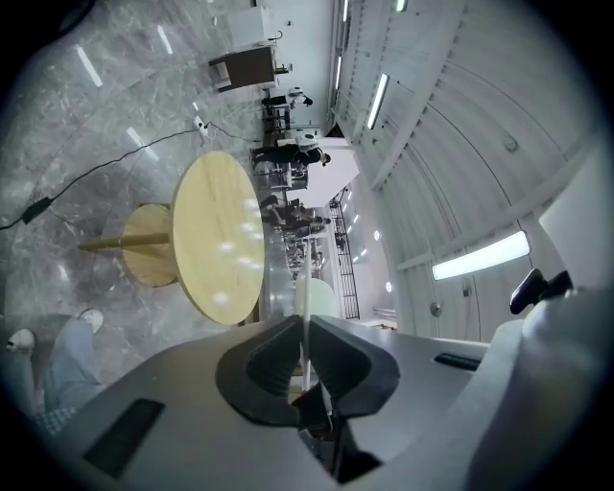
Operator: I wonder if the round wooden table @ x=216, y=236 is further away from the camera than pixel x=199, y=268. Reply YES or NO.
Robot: YES
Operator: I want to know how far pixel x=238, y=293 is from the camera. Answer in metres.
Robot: I'd say 0.446m.
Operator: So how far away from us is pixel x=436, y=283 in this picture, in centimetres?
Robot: It's roughly 162.1cm from the lens.
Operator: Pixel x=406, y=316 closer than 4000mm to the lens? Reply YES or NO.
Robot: YES
